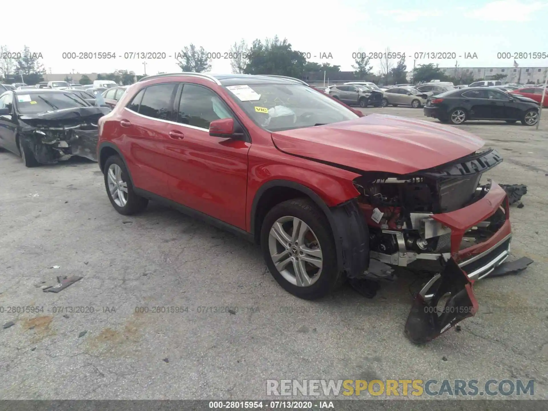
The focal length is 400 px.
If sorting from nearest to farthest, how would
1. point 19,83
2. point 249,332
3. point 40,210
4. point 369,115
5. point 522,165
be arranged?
1. point 249,332
2. point 369,115
3. point 40,210
4. point 522,165
5. point 19,83

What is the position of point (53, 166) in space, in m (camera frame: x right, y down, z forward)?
(-4.91, -0.86, 8.99)

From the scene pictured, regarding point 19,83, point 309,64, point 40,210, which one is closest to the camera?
point 40,210

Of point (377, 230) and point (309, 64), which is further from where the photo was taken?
point (309, 64)

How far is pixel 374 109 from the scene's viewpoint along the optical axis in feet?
84.0

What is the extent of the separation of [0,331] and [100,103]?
12443mm

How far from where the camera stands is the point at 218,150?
3.70 metres

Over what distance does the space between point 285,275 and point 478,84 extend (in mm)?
41935

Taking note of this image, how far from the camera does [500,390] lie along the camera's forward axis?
92.5 inches

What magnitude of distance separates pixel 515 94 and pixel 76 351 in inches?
832

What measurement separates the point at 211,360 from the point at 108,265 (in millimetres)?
1912

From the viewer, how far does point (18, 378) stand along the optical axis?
2.53m

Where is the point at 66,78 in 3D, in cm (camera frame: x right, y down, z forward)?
(-3266, -2001, 6362)

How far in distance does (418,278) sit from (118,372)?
252 cm

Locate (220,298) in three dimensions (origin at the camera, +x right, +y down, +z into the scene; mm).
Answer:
(-447, 783, 3391)

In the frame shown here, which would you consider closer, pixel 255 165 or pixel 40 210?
pixel 255 165

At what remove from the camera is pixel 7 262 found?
414 cm

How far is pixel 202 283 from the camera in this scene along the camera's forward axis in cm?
364

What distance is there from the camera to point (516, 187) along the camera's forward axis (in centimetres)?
553

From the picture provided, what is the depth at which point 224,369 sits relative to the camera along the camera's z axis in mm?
2570

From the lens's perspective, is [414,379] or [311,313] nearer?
[414,379]

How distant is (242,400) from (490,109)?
1659cm

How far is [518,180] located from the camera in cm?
688
